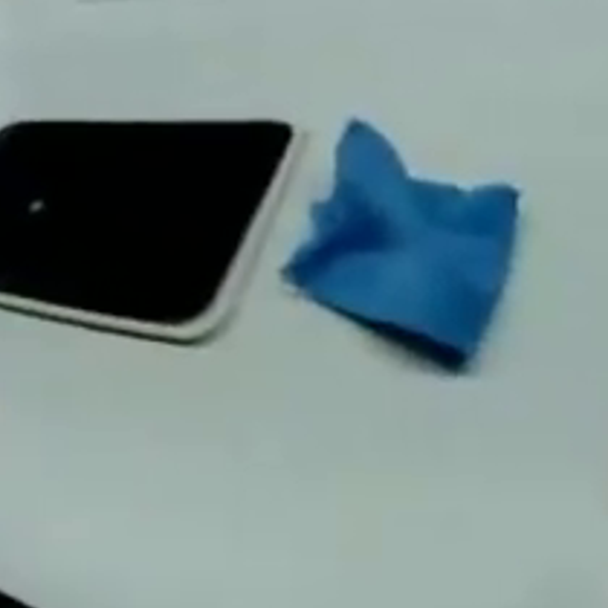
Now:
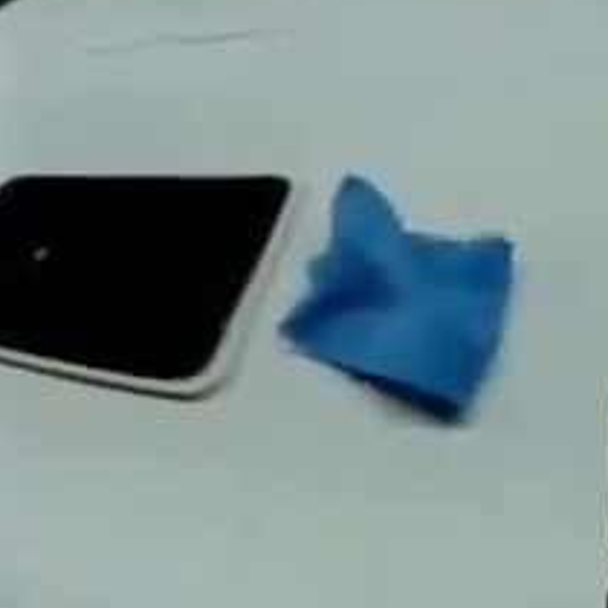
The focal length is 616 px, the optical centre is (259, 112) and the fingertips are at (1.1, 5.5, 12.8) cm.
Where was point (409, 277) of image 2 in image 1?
[413, 222]
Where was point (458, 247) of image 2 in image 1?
[463, 194]
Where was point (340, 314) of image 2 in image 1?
[343, 257]
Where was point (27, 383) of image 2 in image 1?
[24, 328]
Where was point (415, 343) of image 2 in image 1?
[420, 288]
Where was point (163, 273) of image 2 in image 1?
[163, 217]
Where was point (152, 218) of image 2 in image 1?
[152, 163]
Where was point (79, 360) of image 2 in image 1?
[76, 304]
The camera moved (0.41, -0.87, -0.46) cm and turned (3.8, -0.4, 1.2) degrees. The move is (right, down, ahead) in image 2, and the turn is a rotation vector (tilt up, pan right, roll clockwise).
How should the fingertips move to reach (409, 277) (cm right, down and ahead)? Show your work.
Match in image 1: (413, 222)
Lens distortion: too large to triangulate
Depth ≈ 24.7 cm
Right of the camera ≈ 6.3 cm
Down from the camera ≈ 6.9 cm
From the fingertips = (right, down, depth) - fingertips = (6.3, 6.9, 24.7) - (1.1, 5.5, 12.8) = (5.2, 1.4, 11.9) cm
Would the fingertips close on that exact spot? no
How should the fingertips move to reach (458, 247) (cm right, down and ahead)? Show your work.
Match in image 1: (463, 194)
Lens distortion: too large to triangulate
Depth ≈ 26.1 cm
Right of the camera ≈ 8.9 cm
Down from the camera ≈ 6.0 cm
From the fingertips = (right, down, depth) - fingertips = (8.9, 6.0, 26.1) - (1.1, 5.5, 12.8) = (7.8, 0.5, 13.3) cm
Would the fingertips close on that exact spot? no
